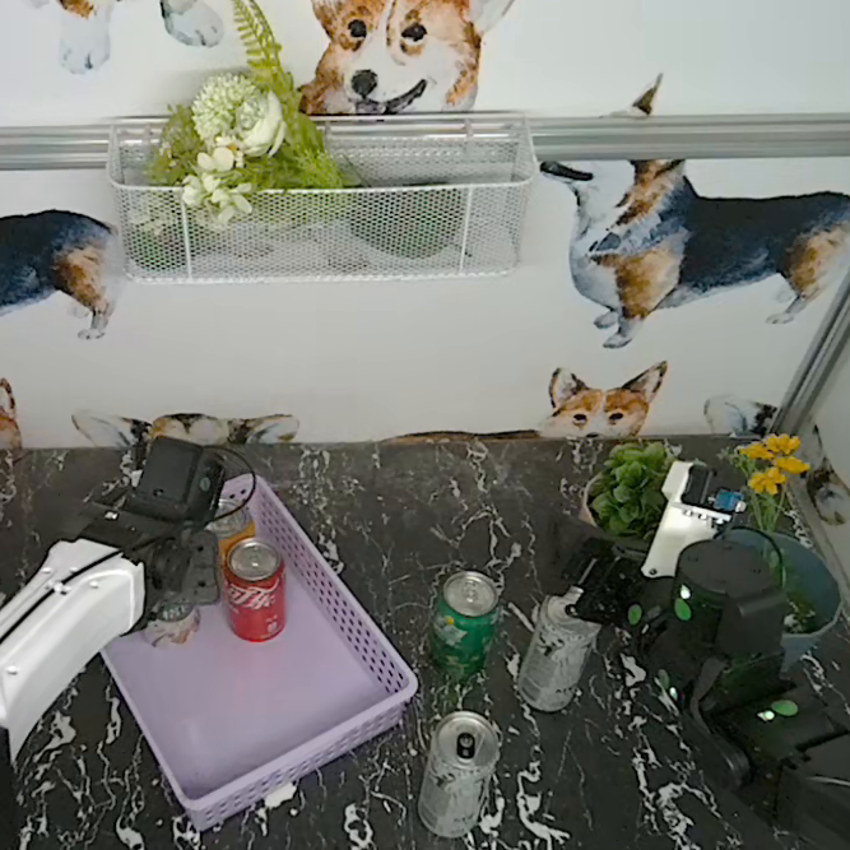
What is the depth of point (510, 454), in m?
1.240
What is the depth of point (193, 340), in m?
1.163
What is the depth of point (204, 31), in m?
0.884
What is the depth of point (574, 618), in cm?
90.4
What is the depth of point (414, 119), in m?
0.949
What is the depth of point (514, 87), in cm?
93.7
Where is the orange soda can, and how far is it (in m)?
(233, 519), 1.013 m
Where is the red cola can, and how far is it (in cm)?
(256, 567), 97.5 cm
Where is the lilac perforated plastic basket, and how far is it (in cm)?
(244, 721), 106.4 cm
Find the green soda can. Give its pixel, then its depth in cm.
(463, 628), 95.5 cm
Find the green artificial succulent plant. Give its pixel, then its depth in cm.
(630, 492), 99.8 cm
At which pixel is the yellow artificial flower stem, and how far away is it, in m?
(767, 461), 0.965 m
